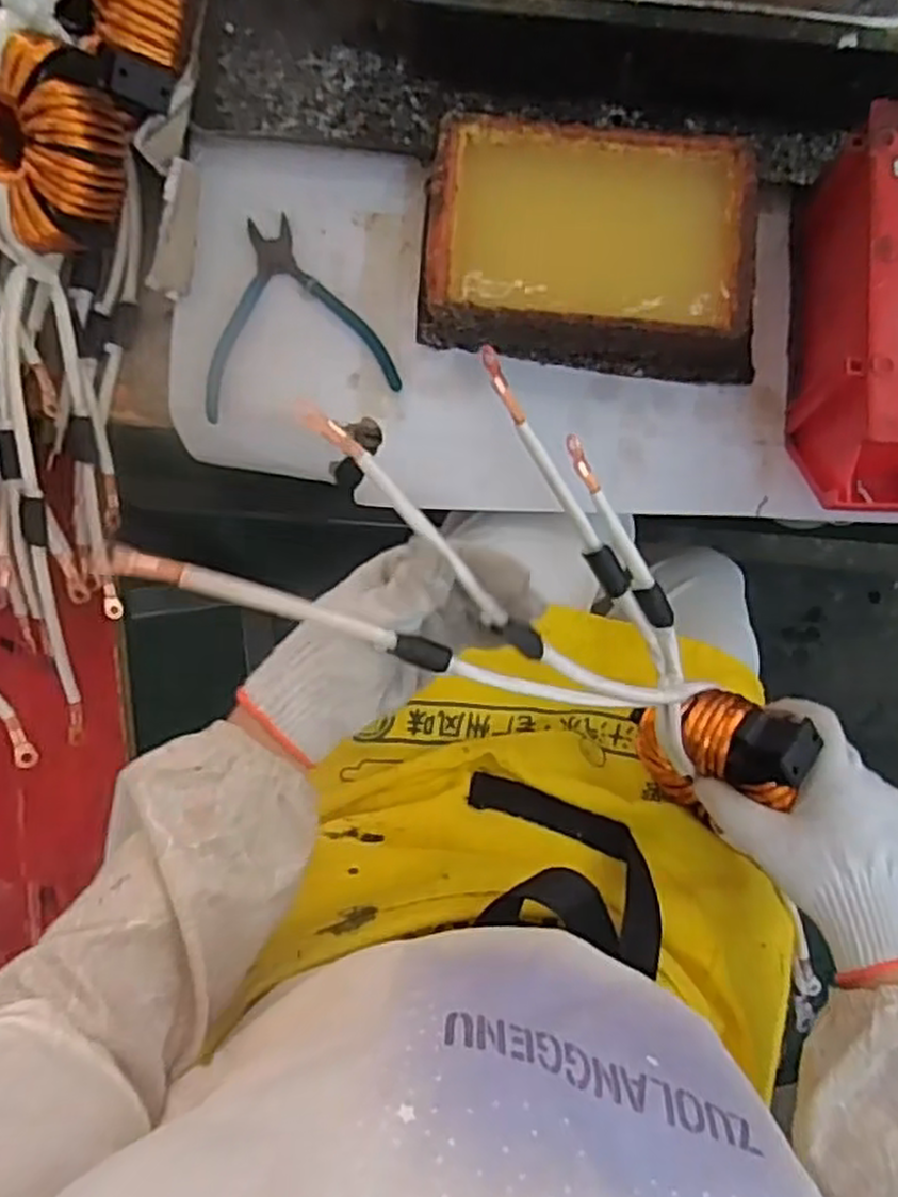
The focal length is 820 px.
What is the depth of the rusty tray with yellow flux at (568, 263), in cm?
54.4
